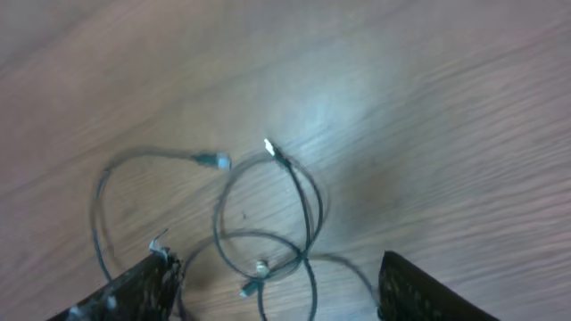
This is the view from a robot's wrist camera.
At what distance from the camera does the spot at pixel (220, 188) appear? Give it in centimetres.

34 centimetres.

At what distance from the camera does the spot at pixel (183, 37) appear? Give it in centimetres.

34 centimetres.

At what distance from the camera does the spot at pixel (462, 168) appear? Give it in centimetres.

28 centimetres.

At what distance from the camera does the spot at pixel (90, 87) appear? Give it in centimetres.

37 centimetres.

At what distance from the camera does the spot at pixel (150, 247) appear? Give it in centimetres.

35 centimetres.

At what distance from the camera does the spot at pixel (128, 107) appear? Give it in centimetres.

36 centimetres.

